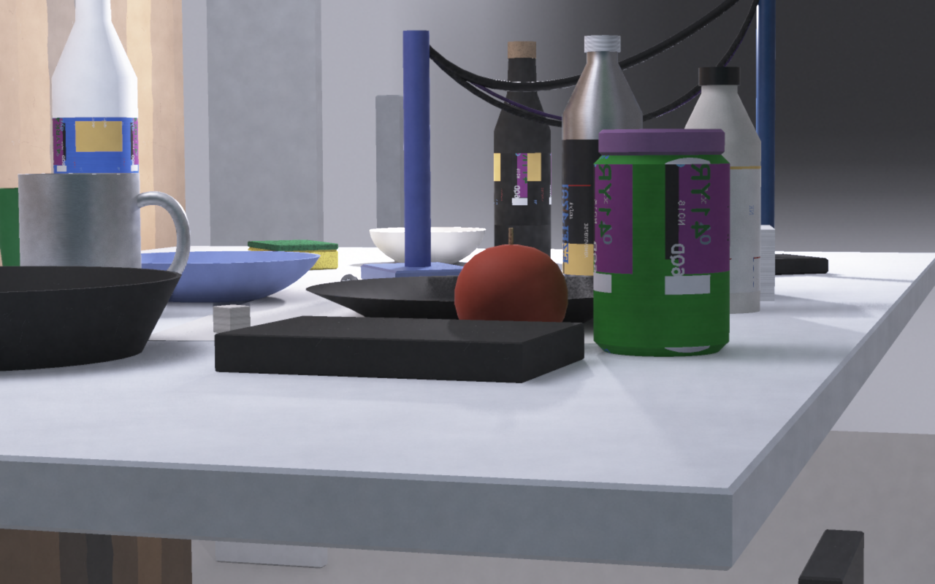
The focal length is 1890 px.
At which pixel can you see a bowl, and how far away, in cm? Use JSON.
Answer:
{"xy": [232, 275], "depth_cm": 144.7}

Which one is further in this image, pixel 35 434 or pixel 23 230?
pixel 23 230

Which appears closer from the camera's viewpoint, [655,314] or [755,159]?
[655,314]

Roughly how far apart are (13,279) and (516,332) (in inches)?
15.28

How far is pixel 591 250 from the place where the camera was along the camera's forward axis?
1547 mm

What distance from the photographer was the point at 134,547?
89.27 inches

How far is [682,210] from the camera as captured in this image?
42.02 inches

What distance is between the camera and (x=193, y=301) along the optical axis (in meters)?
1.482

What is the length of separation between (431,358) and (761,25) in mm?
898

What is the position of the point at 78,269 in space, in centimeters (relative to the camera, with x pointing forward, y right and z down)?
(122.7, -25.3, -1.4)

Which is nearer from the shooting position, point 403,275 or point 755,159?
point 755,159

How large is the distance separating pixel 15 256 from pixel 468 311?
0.540m

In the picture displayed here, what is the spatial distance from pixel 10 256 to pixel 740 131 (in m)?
0.589

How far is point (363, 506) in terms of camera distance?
0.703 metres

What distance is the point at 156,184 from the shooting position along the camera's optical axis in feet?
7.574

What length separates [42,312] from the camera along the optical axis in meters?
1.022

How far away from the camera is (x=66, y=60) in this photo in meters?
1.686

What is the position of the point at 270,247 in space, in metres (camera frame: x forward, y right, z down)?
(1.883, -0.196, -0.044)
